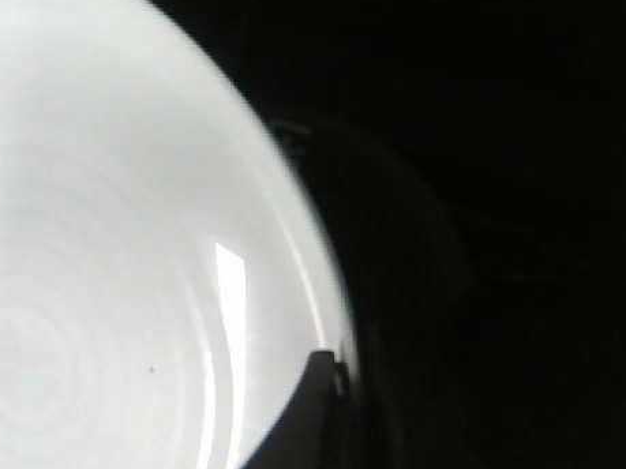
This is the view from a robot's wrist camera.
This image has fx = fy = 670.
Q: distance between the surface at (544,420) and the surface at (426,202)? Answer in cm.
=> around 6.2 cm
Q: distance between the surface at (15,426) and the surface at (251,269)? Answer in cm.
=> around 6.9 cm
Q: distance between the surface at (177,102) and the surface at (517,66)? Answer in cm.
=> around 8.8 cm
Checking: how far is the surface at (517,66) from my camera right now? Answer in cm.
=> around 17.1 cm
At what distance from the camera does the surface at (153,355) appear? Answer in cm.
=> around 15.0 cm
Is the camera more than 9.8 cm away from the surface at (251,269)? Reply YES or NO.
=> YES
